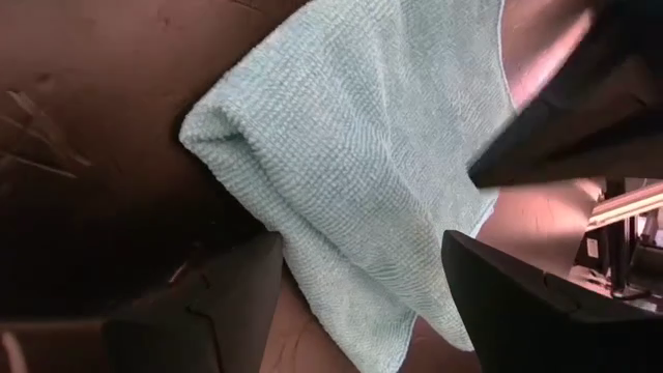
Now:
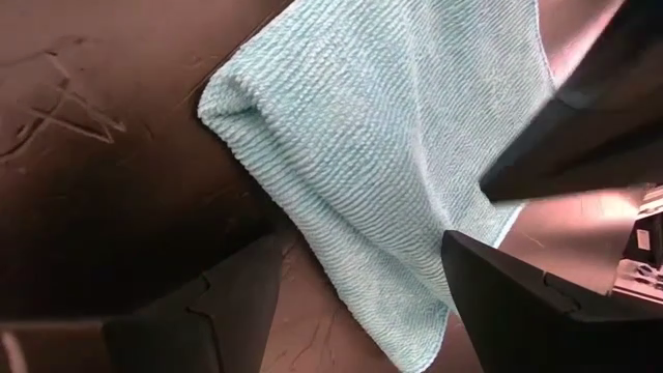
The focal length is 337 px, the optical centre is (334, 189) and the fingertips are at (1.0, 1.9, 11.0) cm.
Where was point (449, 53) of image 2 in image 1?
[417, 78]
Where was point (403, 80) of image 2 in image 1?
[374, 105]
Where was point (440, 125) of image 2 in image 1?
[409, 145]
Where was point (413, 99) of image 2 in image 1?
[384, 122]
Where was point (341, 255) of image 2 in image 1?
[316, 272]
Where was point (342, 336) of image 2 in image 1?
[311, 349]
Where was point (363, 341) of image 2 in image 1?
[332, 353]
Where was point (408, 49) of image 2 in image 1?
[379, 76]
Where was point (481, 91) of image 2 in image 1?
[447, 113]
